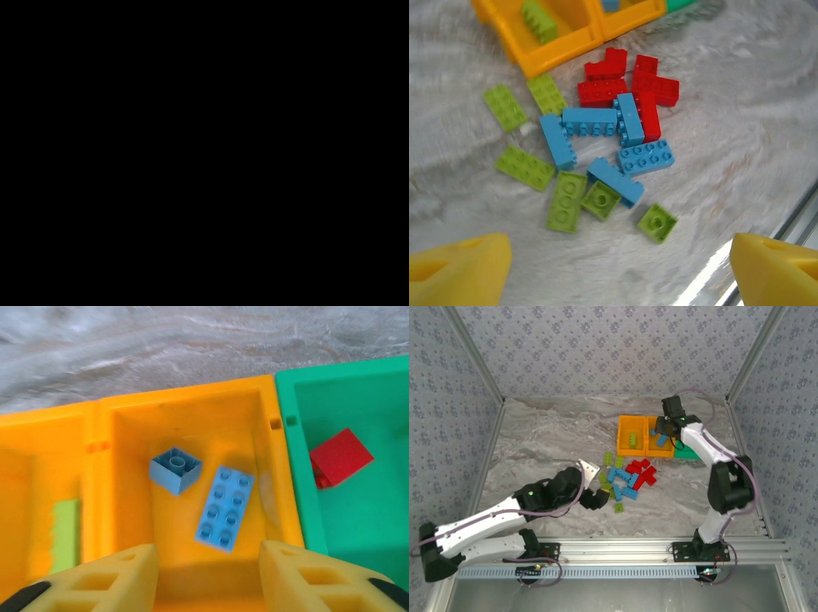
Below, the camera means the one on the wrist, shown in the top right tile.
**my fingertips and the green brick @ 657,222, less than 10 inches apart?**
yes

